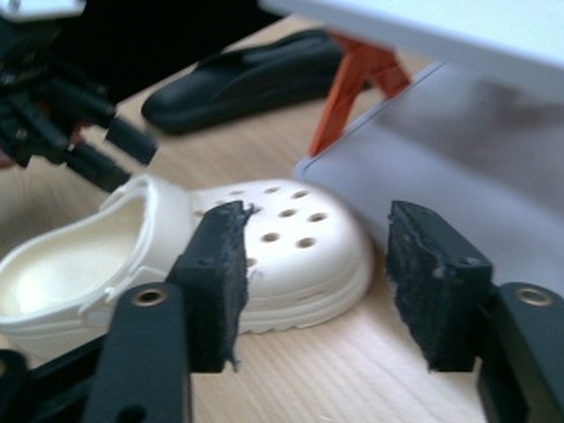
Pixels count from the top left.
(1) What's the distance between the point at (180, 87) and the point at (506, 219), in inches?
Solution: Around 13.3 in, point to point.
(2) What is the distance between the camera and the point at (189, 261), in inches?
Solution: Roughly 2.9 in from the viewpoint.
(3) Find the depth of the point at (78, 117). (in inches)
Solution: About 11.6 in from the camera.
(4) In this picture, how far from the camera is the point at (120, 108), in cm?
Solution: Close to 46.9 cm.
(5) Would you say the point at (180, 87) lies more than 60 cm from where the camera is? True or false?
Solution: False.
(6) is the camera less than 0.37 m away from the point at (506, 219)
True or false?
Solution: True.
